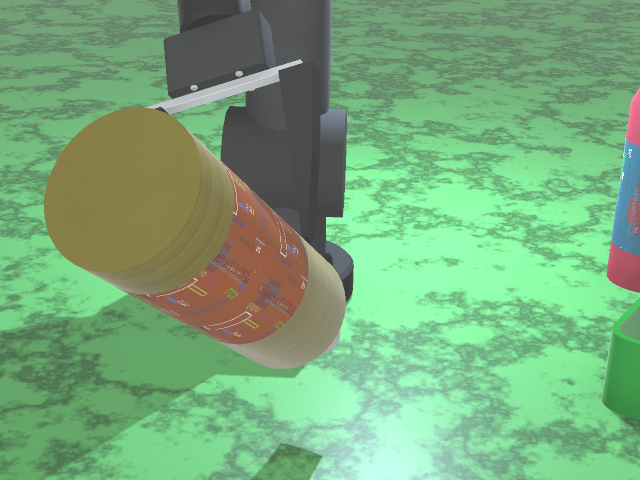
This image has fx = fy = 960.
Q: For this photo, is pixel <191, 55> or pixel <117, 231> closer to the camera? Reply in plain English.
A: From the camera's viewpoint, the closer of pixel <191, 55> and pixel <117, 231> is pixel <117, 231>.
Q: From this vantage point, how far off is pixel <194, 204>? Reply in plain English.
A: From the viewpoint of this photo, pixel <194, 204> is 46.1 cm away.
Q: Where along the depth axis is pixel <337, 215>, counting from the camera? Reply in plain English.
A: From where the picture was taken, pixel <337, 215> is about 90.2 cm away.
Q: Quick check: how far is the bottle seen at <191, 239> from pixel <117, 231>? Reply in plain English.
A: The bottle seen at <191, 239> and pixel <117, 231> sit about 3.6 cm from each other.
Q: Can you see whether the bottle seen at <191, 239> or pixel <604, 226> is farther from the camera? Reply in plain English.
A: Comparing the bottle seen at <191, 239> with pixel <604, 226>, the object at greater depth is pixel <604, 226>.
